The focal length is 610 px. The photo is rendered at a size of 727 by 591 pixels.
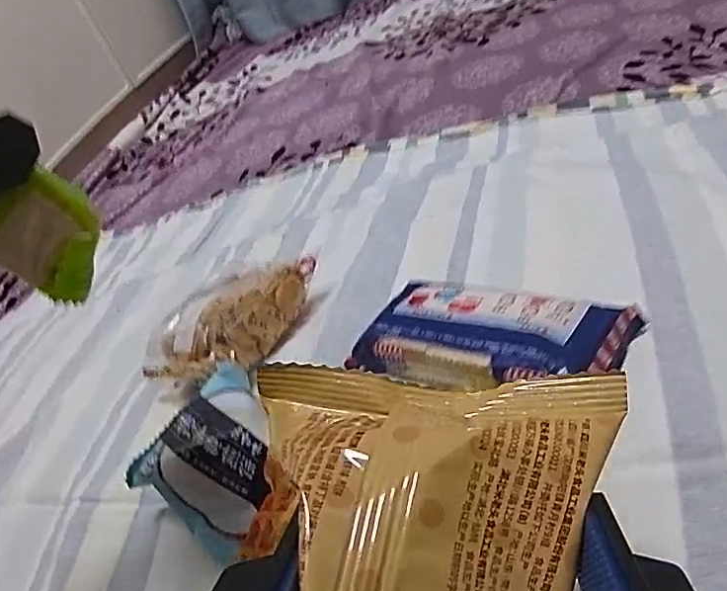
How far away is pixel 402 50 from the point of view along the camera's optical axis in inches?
36.68

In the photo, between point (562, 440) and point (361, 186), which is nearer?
point (562, 440)

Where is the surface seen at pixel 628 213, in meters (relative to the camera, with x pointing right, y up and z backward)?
(0.139, 0.046, -0.299)

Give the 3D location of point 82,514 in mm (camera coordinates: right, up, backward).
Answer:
(-158, -114, -293)

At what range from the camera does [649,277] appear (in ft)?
0.825

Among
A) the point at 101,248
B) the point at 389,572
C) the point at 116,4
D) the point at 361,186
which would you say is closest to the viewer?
the point at 389,572

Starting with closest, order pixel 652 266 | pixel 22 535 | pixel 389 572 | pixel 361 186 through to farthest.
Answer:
pixel 389 572
pixel 652 266
pixel 22 535
pixel 361 186

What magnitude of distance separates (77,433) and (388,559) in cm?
33.7

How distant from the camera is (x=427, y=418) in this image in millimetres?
109

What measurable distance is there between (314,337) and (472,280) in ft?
0.290

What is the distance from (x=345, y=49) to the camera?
1.067 meters

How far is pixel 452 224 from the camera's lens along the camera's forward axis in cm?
36.2

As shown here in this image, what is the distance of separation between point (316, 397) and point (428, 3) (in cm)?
116.8

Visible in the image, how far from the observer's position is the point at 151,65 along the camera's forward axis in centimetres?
132.5

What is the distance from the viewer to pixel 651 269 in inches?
10.03

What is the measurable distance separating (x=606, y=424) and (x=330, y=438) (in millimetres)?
52

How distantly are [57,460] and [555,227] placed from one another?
336 mm

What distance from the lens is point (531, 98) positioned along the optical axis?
636 millimetres

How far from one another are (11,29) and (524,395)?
4.069 feet

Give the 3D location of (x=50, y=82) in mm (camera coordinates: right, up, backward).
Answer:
(-633, 430, -1048)

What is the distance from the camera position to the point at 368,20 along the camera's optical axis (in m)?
1.180

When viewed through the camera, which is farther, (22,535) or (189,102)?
(189,102)

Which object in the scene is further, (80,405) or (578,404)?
(80,405)
